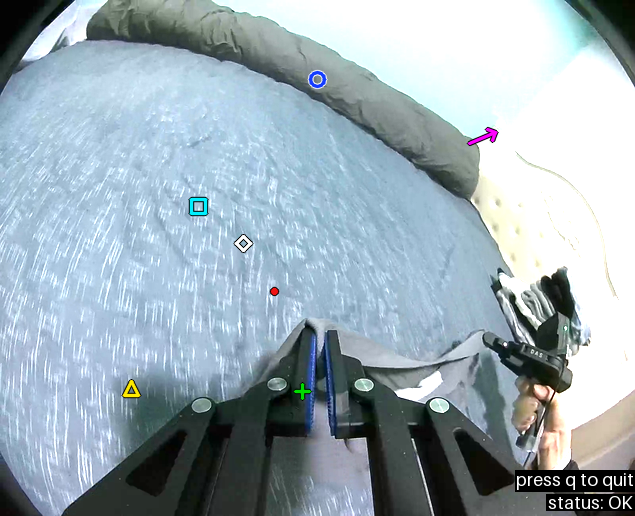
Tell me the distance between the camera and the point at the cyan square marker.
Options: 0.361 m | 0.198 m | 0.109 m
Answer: 0.198 m
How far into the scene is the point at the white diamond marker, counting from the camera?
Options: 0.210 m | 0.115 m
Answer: 0.210 m
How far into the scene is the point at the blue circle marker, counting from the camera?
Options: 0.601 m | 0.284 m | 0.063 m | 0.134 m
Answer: 0.601 m
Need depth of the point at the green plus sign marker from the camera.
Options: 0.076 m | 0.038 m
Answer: 0.076 m
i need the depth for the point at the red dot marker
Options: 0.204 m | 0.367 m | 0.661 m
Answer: 0.204 m
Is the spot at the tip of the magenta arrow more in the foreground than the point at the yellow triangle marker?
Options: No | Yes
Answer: No
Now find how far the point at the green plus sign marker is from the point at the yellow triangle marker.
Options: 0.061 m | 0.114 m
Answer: 0.114 m
